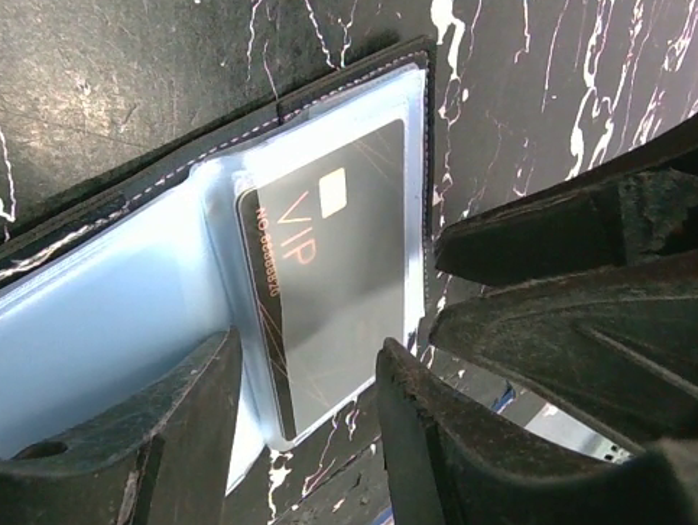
Query: If you measured from the camera, how much farther would the spot at (320,169) be than the spot at (148,156) in metres? Number only.
Result: 0.021
Query: If you measured from the camera, how much farther would the spot at (451,123) be than the spot at (317,219) in metres? Number only.
Result: 0.060
Query: If you measured from the camera, how much farther would the spot at (388,294) be than the spot at (3,331) in metres? Number only.
Result: 0.081
Query: If you measured from the camera, how much farther would the black card at (330,271) be than the spot at (471,449) in metres? Number only.
Result: 0.075
Query: Let me check the distance from the black card at (330,271) to the spot at (451,123). Give it in metres. Number only.
Result: 0.080
